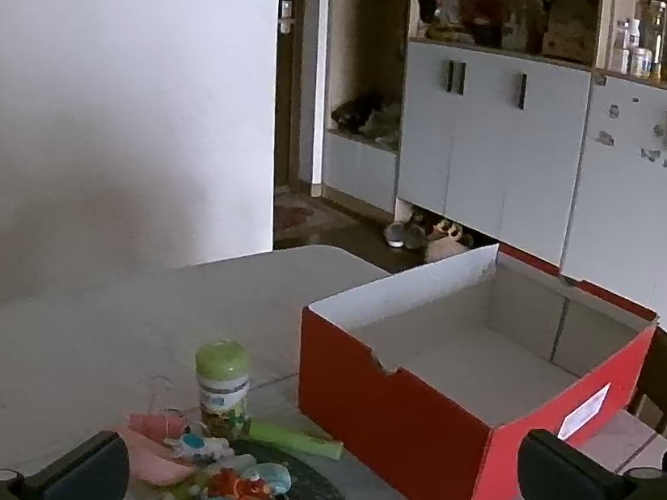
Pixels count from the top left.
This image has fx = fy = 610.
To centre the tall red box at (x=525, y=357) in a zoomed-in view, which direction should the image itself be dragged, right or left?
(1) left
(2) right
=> (1) left
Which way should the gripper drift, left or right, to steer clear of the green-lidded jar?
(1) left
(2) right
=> (2) right
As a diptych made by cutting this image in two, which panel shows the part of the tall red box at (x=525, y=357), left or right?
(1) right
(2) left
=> (1) right
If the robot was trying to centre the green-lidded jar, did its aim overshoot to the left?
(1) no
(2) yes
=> (1) no
